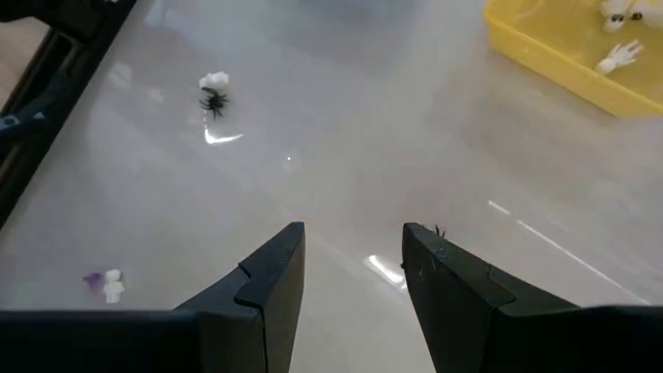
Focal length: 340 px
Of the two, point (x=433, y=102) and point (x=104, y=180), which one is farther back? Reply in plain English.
When point (x=433, y=102) and point (x=104, y=180) are compared by camera distance, the farther is point (x=104, y=180).
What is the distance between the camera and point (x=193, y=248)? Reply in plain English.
In this image, the depth of point (x=193, y=248) is roughly 35.7 centimeters.
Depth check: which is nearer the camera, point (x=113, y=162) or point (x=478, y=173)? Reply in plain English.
Of point (x=113, y=162) and point (x=478, y=173), the lower depth value goes to point (x=478, y=173).
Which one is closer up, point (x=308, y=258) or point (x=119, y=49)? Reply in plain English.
Weighing point (x=308, y=258) against point (x=119, y=49) for camera distance, the nearer is point (x=308, y=258).
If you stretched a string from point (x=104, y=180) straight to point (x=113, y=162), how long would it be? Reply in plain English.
Point (x=113, y=162) lies at a distance from point (x=104, y=180) of about 2.5 centimeters.
